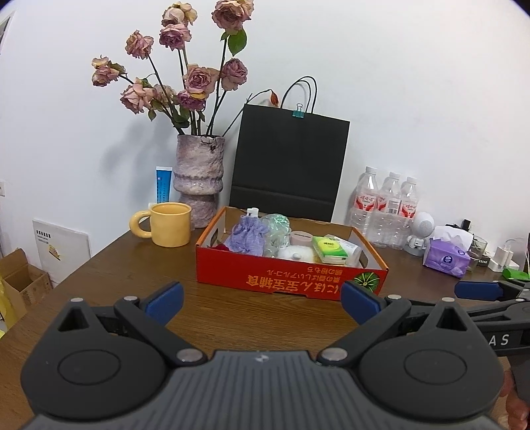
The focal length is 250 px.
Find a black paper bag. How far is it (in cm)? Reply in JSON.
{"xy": [288, 167], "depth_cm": 56.2}
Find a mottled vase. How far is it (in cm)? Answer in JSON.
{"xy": [197, 170], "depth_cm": 57.1}
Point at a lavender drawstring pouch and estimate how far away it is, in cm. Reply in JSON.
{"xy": [247, 237], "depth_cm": 46.2}
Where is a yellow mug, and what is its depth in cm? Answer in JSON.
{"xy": [170, 220], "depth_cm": 48.9}
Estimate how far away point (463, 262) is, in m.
0.505
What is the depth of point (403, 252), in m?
0.669
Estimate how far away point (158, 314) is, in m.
0.104
